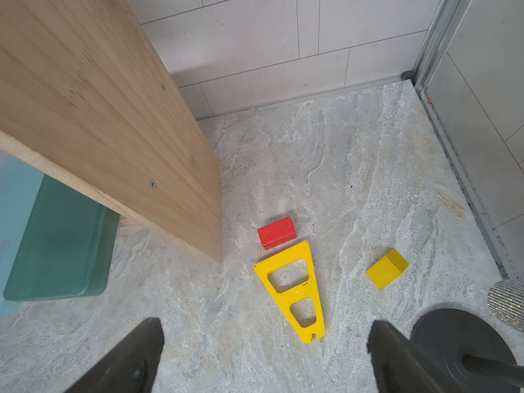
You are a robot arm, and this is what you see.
In a horizontally flipped print of this photo, which half, right or left, should you tell a friend to check for the part of the microphone stand at (459,344)?
A: right
B: left
Answer:
B
Suppose the image is rotated 180 degrees. Which of the red block at (275,233) or the yellow triangle would end up nearer the bottom edge?
A: the red block
B: the yellow triangle
Answer:
A
As the wrist camera sees it, which direction, right or left, takes the gripper away from contact with the small yellow block at (387,268)?
A: left
B: right
Answer:
A
If a gradient fades the image to black at its top edge, which of the red block at (275,233) or the yellow triangle would be dimmed more?
A: the yellow triangle
B: the red block
Answer:
B
